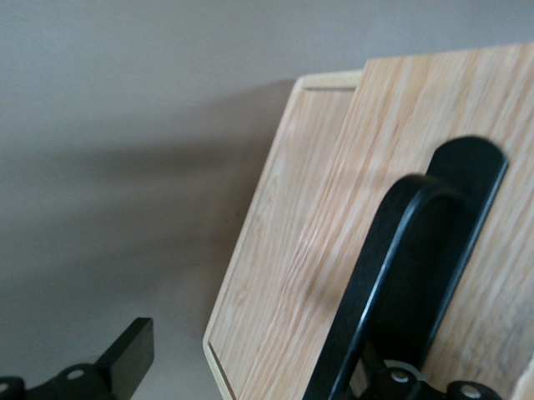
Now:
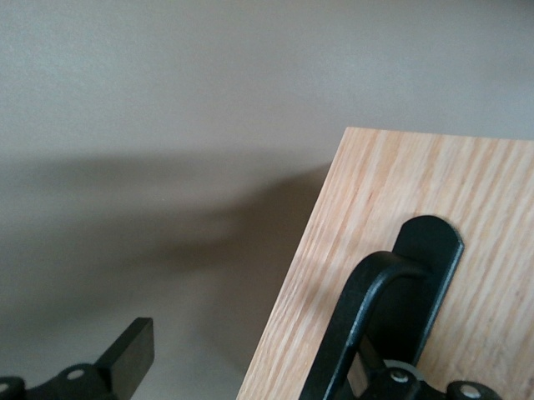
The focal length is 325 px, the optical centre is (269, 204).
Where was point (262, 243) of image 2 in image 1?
[192, 182]
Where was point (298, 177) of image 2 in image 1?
[232, 101]
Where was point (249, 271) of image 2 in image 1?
[179, 215]
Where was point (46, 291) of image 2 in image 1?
out of view
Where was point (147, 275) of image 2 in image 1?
[41, 216]
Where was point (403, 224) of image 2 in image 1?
moved
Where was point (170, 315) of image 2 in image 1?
[81, 265]
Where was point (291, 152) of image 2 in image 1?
[220, 67]
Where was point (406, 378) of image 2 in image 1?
on the gripper
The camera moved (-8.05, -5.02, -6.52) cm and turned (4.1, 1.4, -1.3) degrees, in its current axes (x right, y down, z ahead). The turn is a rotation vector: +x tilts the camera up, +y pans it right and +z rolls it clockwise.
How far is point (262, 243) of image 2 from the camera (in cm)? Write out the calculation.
Same point in image 1: (192, 182)
Lens distortion: small
With the camera's turn undone = (192, 182) rotated by (-4.1, -1.4, 1.3) degrees = (184, 203)
Disparity in x = 184 - 262 = -78 px
Pixels from centre = 184 - 269 = -85 px
Depth = (focal length · move right - pixels from centre · move ahead) / disparity = (325 · (-8.05) - (-85) · (-6.52)) / (-78) = (-2616.25 - 554.2) / (-78) = -3170.45 / (-78) = 40.6 cm
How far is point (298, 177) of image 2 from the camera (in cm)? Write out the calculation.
Same point in image 1: (232, 101)
Lens distortion: small
With the camera's turn undone = (232, 101) rotated by (-4.1, -1.4, 1.3) degrees = (227, 125)
Disparity in x = 227 - 298 = -71 px
Pixels from centre = 227 - 269 = -42 px
Depth = (focal length · move right - pixels from centre · move ahead) / disparity = (325 · (-8.05) - (-42) · (-6.52)) / (-71) = (-2616.25 - 273.84) / (-71) = -2890.09 / (-71) = 40.7 cm
